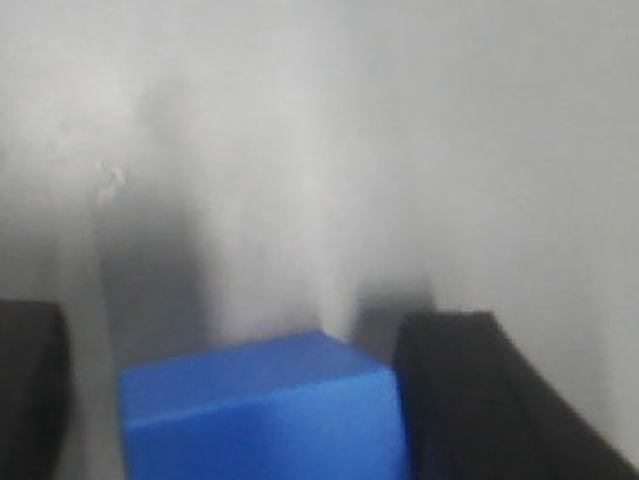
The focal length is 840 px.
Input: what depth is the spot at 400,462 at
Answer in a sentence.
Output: The spot at 400,462 is at a depth of 10.8 cm.
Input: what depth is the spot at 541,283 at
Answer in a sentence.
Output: The spot at 541,283 is at a depth of 14.6 cm.
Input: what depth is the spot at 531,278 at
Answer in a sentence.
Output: The spot at 531,278 is at a depth of 14.6 cm.
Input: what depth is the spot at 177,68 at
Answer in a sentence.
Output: The spot at 177,68 is at a depth of 12.8 cm.
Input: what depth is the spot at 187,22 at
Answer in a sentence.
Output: The spot at 187,22 is at a depth of 12.9 cm.
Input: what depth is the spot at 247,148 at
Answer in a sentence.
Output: The spot at 247,148 is at a depth of 13.1 cm.
